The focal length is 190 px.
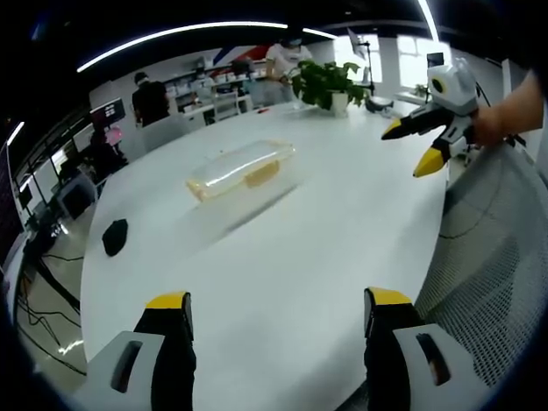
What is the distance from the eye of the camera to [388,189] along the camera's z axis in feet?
0.964

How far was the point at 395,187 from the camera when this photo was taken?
0.294 metres

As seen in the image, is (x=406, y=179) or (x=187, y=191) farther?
(x=187, y=191)

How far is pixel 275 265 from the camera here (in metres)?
0.215

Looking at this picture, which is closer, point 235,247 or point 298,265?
point 298,265

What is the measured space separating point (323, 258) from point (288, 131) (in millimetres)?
545

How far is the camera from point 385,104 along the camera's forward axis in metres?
0.735

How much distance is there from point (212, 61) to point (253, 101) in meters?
3.698

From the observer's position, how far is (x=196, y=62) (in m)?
3.711

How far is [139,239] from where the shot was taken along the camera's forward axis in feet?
0.929

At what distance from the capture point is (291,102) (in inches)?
49.83

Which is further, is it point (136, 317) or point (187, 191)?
point (187, 191)

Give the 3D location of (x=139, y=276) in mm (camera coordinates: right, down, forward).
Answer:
(-208, 109, 217)

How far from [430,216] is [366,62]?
267.4cm

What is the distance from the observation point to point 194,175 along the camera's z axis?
10.82 inches

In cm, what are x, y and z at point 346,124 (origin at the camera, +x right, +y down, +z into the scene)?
(28.9, -32.6, 65.2)

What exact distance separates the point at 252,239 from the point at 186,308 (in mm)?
173

